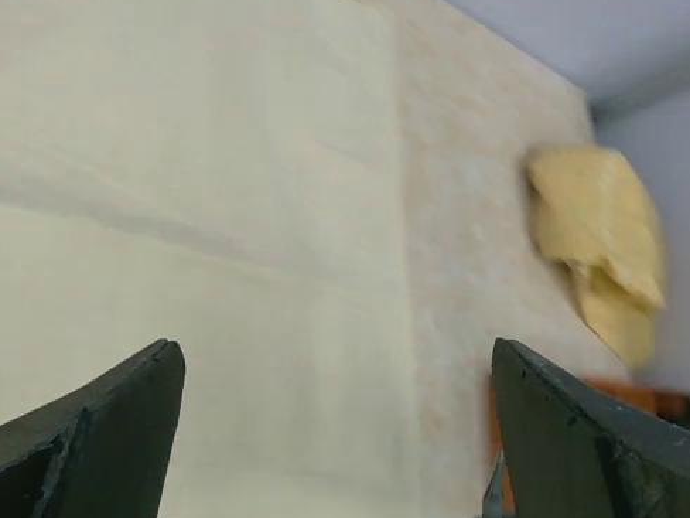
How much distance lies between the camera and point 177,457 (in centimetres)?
38.9

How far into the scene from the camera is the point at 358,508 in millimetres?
469

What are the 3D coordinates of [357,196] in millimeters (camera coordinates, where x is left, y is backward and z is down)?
(-11, -556, -57)

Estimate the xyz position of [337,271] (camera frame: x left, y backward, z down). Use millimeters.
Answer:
(7, -518, 10)

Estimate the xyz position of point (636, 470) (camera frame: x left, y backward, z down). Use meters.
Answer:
(-0.038, -0.078, 0.027)

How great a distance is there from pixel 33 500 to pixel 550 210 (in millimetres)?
708

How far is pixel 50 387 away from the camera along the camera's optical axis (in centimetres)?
35.2

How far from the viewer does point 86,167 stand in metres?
0.399

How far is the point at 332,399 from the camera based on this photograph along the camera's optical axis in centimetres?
48.0

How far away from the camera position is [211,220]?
45.1cm

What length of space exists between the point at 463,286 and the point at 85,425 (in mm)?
557

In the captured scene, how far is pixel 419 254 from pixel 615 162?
342 millimetres

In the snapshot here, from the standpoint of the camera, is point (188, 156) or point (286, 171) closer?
point (188, 156)

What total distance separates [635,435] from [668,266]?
2.895 ft

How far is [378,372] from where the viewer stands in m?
0.518

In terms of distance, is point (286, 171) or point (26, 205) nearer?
point (26, 205)

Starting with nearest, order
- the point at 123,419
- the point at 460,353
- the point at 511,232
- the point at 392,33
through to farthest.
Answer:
the point at 123,419, the point at 460,353, the point at 392,33, the point at 511,232

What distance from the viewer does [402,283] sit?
564 mm

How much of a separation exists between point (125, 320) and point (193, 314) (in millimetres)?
48

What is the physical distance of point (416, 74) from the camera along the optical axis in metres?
0.664

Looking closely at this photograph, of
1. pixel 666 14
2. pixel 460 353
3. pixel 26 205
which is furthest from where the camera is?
pixel 666 14

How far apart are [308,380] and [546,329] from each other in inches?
13.71
